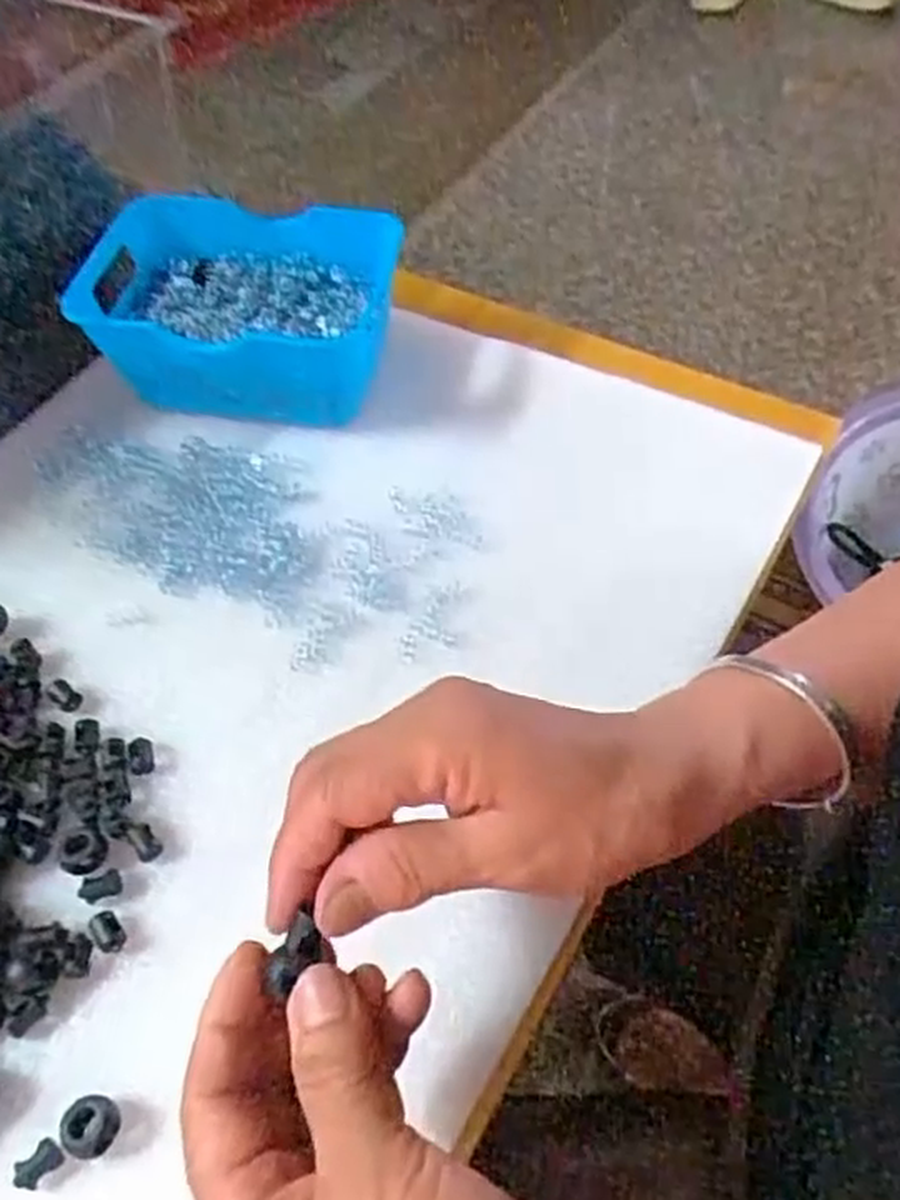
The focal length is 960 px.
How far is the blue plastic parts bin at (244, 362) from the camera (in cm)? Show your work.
Endpoints: (64, 291), (388, 328)
Real size ≈ 17.0 cm
Size in the image = √((388 − 64)² + (328 − 291)²) = 326 px
Distance from the camera = focal length × real size ÷ size in the image = 960 × 17.0 ÷ 326 = 50.1 cm
